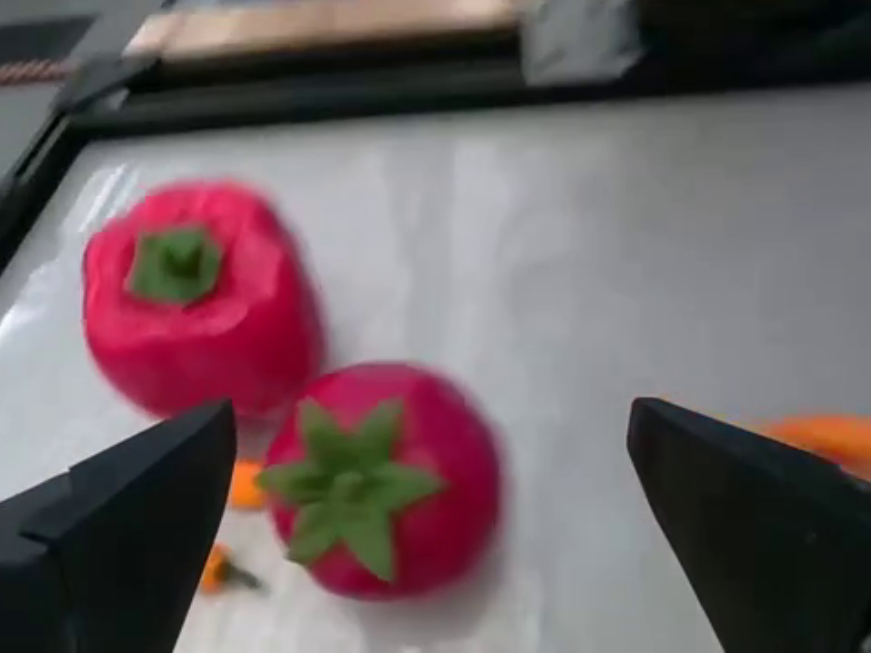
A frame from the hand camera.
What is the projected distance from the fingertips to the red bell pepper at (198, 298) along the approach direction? approximately 66 millimeters
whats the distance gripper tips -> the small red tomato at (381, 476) approximately 34 millimeters
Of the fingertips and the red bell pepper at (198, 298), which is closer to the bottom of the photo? the fingertips
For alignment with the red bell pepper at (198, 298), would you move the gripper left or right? left
